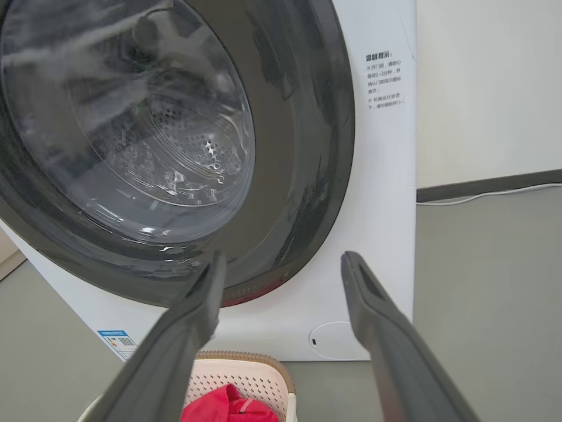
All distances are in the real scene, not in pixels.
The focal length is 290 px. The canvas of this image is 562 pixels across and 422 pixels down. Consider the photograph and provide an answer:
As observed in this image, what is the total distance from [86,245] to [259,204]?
0.263 meters

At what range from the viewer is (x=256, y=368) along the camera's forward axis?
39.0cm

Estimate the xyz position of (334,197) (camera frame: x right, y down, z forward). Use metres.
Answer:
(0.048, -0.012, 0.255)

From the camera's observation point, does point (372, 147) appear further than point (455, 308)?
No

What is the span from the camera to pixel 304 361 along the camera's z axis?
1.549 feet

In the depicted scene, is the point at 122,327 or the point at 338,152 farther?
the point at 122,327

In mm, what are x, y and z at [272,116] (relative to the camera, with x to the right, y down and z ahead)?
(-7, -79, 239)

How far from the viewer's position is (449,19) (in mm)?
517

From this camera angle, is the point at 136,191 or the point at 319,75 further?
the point at 136,191

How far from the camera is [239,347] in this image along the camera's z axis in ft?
1.530

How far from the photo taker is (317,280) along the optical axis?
362mm

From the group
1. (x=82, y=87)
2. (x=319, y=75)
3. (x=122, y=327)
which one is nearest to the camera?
(x=319, y=75)

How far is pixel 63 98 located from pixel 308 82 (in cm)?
28.7

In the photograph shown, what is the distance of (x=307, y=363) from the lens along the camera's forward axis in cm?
46.8

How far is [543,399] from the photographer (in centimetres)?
35.8

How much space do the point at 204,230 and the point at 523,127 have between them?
70.6 centimetres

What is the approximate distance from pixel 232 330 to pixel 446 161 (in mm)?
604

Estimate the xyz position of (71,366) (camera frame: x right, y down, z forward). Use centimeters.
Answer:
(-45.8, 34.0, 60.1)

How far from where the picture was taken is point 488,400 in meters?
0.377

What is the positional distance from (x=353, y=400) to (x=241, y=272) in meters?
0.271

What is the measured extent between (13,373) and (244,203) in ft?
2.536

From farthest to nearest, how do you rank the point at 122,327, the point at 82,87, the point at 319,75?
the point at 122,327 → the point at 82,87 → the point at 319,75

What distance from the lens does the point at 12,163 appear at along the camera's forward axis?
33.2 centimetres
